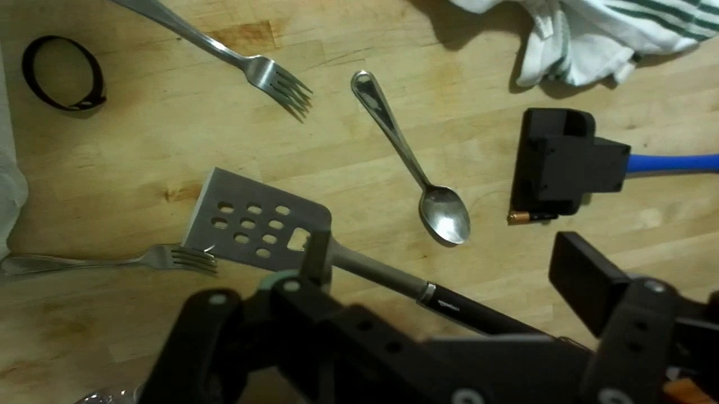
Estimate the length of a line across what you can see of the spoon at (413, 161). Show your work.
True span ≈ 19.2 cm
Endpoints: (362, 71), (460, 243)
Apparent span = √((460 - 362)² + (243 - 71)²) = 198 px
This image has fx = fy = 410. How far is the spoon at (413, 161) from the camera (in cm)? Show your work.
Depth = focal length × true span / apparent span = 410 × 19.2 / 198 = 39.8 cm
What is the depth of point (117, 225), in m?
0.402
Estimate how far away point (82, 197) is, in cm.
39.0
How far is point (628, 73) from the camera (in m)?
0.383
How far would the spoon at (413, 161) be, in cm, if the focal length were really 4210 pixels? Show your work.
Depth = focal length × true span / apparent span = 4210 × 19.2 / 198 = 408.2 cm
